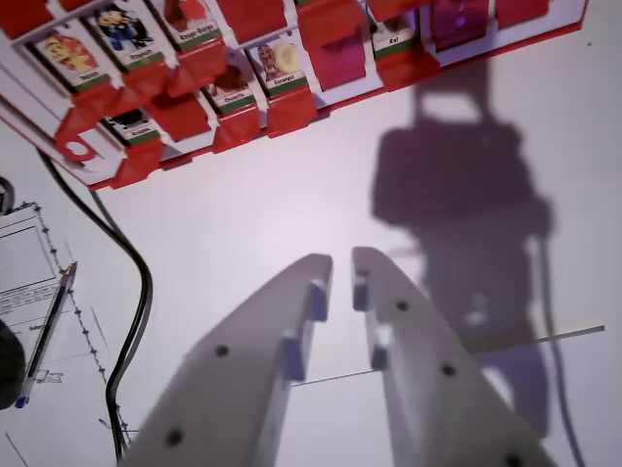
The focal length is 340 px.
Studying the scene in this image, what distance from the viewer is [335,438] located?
245mm

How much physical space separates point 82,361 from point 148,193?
146 millimetres

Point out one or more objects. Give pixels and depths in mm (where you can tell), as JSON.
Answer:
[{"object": "black cable", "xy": [145, 293]}, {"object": "red game board", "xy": [291, 112], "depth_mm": 179}, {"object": "pen", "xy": [48, 327], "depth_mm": 265}, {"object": "printed sheet", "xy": [27, 264], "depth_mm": 257}]

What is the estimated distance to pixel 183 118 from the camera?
192 millimetres

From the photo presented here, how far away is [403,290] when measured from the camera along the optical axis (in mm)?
82

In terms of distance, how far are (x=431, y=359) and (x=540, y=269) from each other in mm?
185

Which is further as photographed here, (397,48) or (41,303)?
(41,303)

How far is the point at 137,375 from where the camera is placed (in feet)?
0.855

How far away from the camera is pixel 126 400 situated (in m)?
0.267

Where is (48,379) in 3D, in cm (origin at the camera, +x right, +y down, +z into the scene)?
(-21.0, 11.7, 27.5)

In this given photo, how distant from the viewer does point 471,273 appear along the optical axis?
0.696 ft

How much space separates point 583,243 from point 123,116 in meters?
0.278

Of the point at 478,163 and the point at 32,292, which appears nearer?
the point at 478,163

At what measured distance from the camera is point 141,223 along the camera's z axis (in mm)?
238

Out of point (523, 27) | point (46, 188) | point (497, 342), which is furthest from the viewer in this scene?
point (46, 188)

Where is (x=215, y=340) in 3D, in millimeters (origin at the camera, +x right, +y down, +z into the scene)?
(-19, 21, 67)

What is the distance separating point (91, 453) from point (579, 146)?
41.4 centimetres

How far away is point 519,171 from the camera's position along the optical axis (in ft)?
0.646
